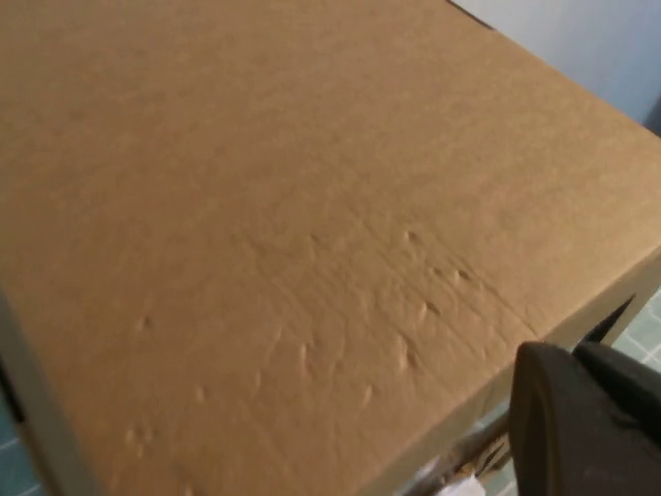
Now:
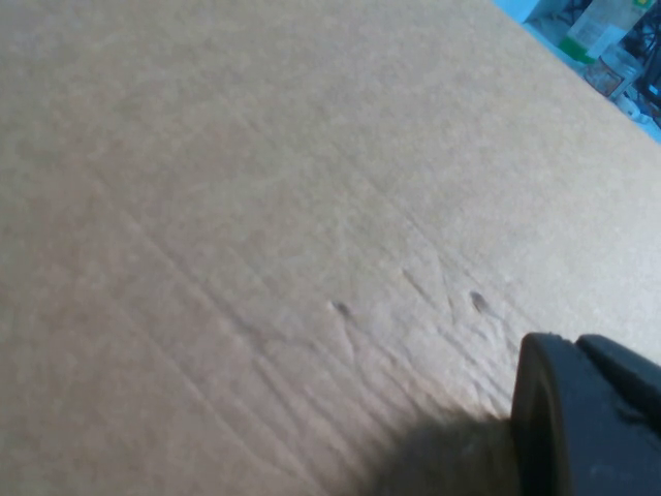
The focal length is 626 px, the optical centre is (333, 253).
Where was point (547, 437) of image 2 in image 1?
on the gripper
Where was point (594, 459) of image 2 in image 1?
on the gripper
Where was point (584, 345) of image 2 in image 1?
on the gripper
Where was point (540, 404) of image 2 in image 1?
on the gripper
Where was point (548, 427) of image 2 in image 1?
on the gripper
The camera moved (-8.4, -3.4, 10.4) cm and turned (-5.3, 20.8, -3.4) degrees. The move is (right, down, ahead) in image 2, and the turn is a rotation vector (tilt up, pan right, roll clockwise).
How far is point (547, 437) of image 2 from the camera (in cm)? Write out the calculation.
Same point in image 1: it moves with the camera, so can't triangulate
Depth by eye ≈ 9.0 cm
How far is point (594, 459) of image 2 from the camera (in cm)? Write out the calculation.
Same point in image 1: it moves with the camera, so can't triangulate
Depth by eye ≈ 7.3 cm
